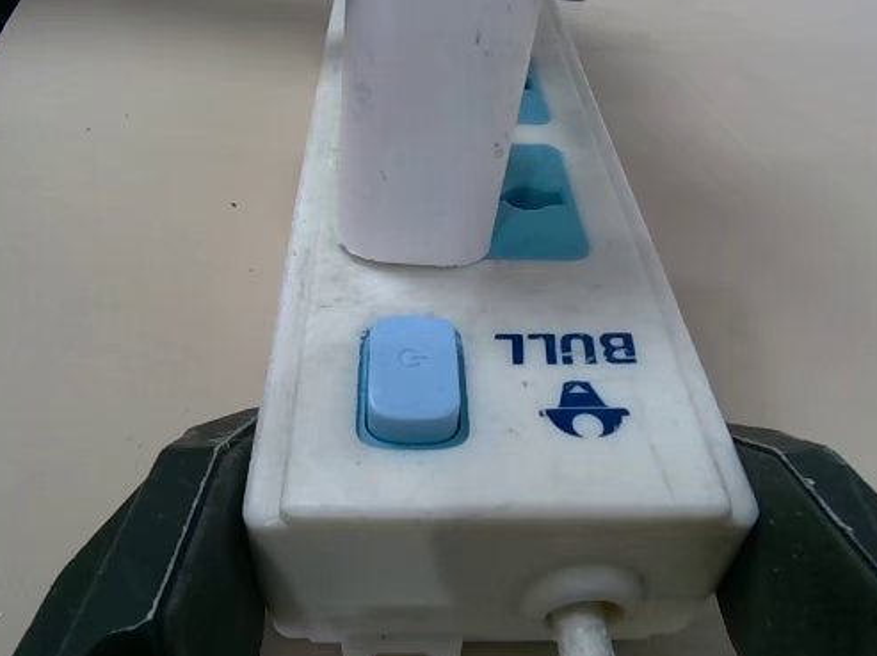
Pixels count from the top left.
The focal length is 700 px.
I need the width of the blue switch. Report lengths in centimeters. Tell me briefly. About 1.1 centimeters across.
